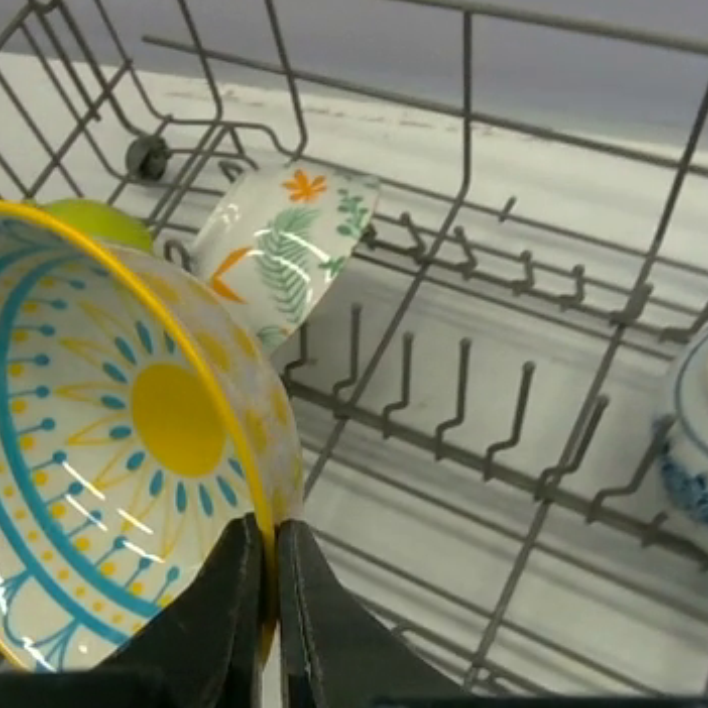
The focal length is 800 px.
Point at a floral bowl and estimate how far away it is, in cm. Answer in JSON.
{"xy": [285, 249], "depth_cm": 34.7}
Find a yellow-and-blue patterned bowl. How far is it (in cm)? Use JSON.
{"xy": [83, 470], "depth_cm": 21.3}
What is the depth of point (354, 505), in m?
0.40
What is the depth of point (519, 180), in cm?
46.9
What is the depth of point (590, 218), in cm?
44.5
